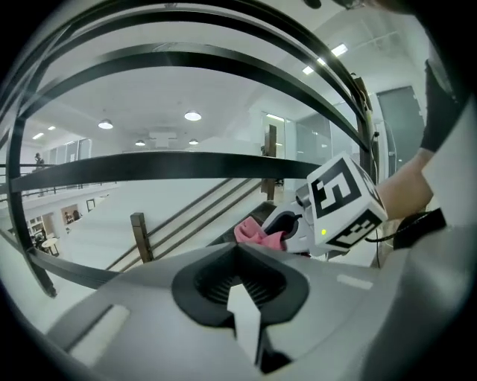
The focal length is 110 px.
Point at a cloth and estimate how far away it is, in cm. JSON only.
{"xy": [258, 234], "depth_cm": 19.0}
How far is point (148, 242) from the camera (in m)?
1.329
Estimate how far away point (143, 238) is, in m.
1.223
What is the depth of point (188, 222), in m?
1.512
